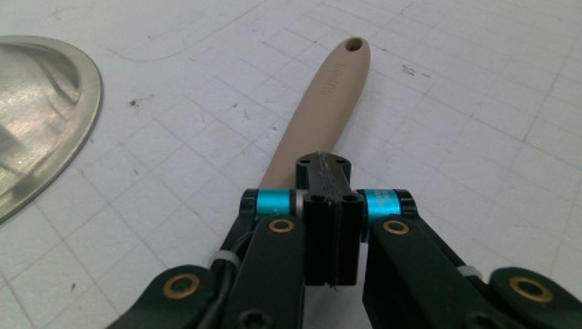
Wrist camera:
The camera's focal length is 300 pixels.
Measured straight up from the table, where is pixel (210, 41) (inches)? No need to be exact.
0 inches
